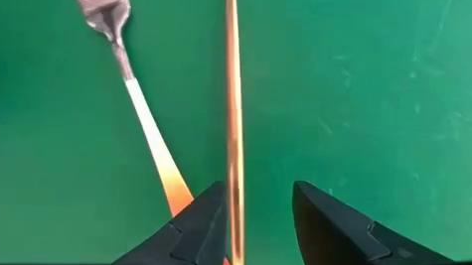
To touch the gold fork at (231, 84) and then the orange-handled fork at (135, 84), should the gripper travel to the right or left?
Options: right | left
left

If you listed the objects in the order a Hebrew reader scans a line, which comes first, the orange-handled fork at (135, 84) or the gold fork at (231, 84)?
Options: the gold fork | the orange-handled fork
the gold fork

